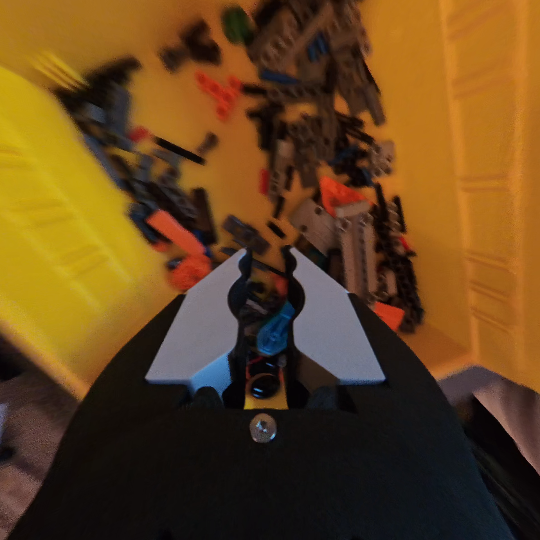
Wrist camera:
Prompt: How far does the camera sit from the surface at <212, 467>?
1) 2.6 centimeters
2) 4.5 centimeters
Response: 2)

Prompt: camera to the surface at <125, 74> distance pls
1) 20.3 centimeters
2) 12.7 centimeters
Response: 2)

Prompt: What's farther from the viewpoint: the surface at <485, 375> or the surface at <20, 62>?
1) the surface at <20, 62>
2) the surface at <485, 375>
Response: 2)

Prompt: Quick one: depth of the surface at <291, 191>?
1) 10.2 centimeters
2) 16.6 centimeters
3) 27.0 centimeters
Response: 2)

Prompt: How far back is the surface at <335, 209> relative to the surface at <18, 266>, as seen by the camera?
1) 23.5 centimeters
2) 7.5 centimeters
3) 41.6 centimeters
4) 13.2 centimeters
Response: 2)

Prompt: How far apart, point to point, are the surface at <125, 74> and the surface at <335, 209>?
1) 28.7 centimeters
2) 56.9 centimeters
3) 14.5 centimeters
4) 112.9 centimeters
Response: 3)

